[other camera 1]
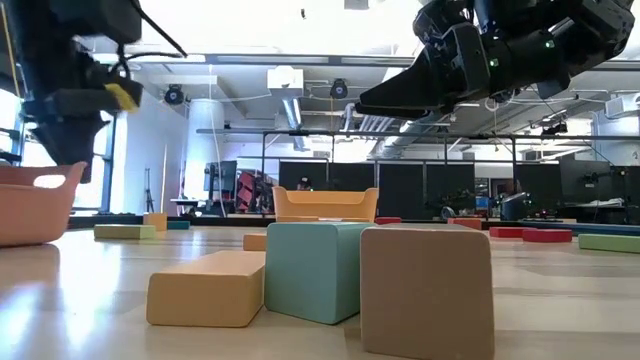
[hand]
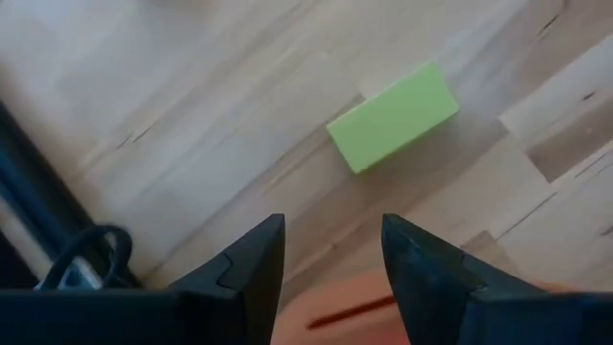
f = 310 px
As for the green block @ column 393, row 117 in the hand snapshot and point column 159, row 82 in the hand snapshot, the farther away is point column 159, row 82 in the hand snapshot.
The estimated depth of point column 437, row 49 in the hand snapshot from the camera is sixteen centimetres.
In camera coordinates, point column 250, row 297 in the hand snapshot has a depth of six centimetres.
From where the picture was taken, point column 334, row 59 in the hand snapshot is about seventeen centimetres away.
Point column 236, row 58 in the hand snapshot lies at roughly eighteen centimetres from the camera.
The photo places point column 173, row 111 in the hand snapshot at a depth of eighteen centimetres.
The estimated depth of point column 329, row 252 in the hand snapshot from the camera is eighteen centimetres.
